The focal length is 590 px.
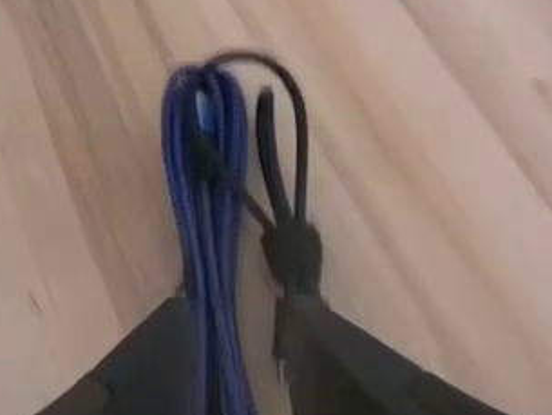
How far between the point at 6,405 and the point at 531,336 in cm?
16.4

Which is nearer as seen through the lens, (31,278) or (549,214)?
(31,278)

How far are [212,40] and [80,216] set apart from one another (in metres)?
0.084

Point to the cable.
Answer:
(199, 180)

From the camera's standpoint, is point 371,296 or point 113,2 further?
point 113,2

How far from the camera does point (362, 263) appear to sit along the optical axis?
0.197m

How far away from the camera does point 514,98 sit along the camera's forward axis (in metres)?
0.223

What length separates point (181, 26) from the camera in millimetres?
225

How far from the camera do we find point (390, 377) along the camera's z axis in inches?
2.99

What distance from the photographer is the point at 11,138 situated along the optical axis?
20.3 centimetres

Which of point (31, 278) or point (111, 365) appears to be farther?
point (31, 278)

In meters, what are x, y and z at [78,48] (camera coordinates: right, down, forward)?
(-0.076, -0.061, 0.219)

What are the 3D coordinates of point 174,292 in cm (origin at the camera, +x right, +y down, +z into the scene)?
(-3.3, 2.8, 18.8)

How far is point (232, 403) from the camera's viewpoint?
16.6cm

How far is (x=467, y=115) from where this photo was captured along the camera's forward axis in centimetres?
22.0

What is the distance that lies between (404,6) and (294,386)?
7.01 inches

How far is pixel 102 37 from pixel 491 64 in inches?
5.70

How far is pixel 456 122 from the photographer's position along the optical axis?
0.716ft
